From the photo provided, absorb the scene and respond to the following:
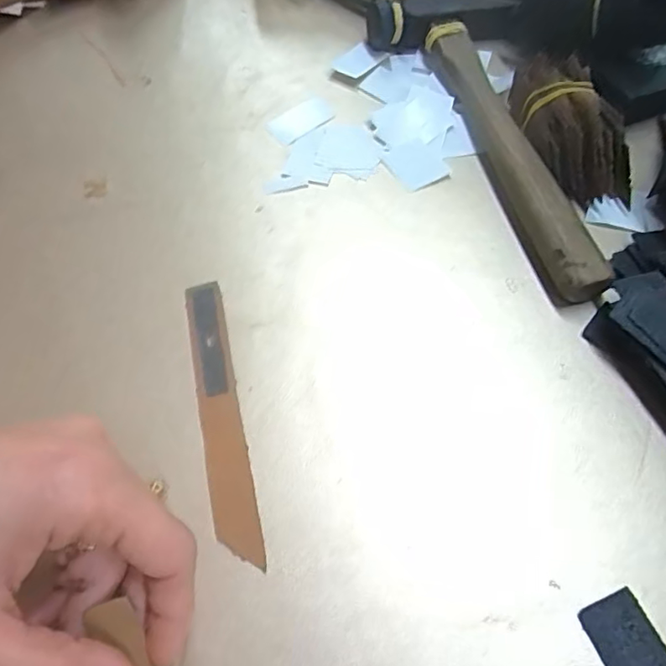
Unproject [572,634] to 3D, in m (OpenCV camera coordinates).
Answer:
(0.085, 0.107, 0.199)

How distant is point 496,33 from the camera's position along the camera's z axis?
0.340 meters

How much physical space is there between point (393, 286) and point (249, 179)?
0.325 ft

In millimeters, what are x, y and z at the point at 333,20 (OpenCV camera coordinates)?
(0, -197, 355)

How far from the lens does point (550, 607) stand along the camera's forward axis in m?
0.203

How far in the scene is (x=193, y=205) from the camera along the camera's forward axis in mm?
290

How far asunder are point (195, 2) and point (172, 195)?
166mm

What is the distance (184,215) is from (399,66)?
15.8 cm

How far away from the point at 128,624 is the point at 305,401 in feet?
0.338

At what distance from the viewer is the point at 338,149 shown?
1.003ft

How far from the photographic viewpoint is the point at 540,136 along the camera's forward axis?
281 mm

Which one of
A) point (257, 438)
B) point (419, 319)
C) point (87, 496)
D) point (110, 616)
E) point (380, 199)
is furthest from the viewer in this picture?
point (380, 199)

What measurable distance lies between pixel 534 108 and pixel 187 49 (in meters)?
0.209

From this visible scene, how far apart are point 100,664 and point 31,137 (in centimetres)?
26.9

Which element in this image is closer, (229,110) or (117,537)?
(117,537)

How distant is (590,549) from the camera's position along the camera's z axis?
0.211 metres

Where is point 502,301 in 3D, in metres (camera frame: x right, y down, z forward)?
(0.078, -0.015, 0.261)

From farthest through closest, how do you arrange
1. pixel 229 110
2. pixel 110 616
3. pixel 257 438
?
pixel 229 110
pixel 257 438
pixel 110 616

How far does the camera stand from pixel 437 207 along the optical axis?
287mm

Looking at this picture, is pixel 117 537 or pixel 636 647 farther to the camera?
pixel 636 647

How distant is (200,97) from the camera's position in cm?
32.9

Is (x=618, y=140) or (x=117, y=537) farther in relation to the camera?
(x=618, y=140)

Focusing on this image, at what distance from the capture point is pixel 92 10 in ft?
1.195
